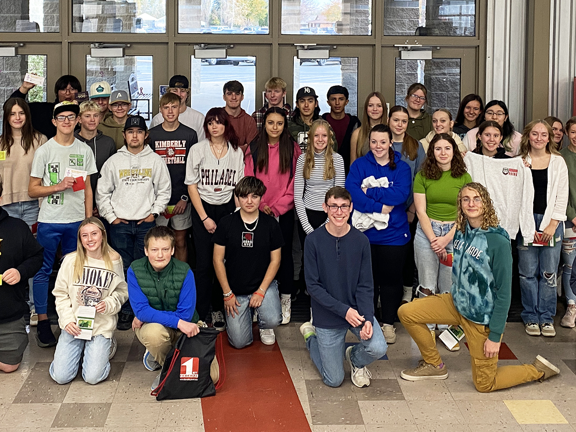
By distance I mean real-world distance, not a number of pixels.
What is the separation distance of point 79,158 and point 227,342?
1.68 m

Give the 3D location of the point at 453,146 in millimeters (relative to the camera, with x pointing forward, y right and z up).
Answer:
(5307, 1130, 476)

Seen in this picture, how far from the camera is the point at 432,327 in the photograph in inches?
229

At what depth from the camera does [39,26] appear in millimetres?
7165

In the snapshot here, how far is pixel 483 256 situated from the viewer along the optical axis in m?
4.43

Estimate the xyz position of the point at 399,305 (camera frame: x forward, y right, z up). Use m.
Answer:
(5.45, 0.78, -0.63)

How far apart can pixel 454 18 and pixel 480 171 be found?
98.7 inches

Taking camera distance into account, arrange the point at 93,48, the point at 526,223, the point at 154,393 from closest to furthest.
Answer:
the point at 154,393 < the point at 526,223 < the point at 93,48

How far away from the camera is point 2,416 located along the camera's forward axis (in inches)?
160

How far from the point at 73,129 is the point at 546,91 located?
14.3 ft

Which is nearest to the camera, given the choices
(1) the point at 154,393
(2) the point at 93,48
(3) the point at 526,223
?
(1) the point at 154,393

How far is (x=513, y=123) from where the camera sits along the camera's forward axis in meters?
7.48

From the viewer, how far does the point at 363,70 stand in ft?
24.4

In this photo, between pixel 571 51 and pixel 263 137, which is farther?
pixel 571 51

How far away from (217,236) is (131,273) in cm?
85

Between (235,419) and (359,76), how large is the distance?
4257mm

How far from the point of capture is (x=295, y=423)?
4043 mm

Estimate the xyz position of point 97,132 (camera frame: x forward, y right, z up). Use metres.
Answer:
(5.82, -1.46, 0.64)

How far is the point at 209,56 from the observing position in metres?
7.29

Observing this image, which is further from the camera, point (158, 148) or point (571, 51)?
point (571, 51)

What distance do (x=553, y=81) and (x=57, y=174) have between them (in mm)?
4720

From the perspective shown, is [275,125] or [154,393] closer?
[154,393]

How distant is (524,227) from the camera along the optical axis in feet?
18.1
